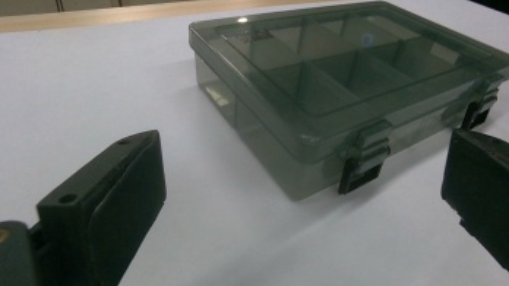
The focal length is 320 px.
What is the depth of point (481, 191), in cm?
8.0
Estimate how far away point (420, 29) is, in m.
0.266
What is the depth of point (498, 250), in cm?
7.5
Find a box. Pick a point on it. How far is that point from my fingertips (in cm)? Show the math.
Where the fingertips would meet: at (299, 145), depth ≈ 11.4 cm
Box: at (350, 73), depth ≈ 22.7 cm
Forward = object depth − fingertip depth = 22.7 − 11.4 = 11.3 cm
Right of the fingertips ≈ 4.6 cm
Down from the fingertips ≈ -4.4 cm
Straight-line distance = √(forward² + right² + down²) = √(11.3² + 4.6² + (-4.4)²) = 13.0 cm
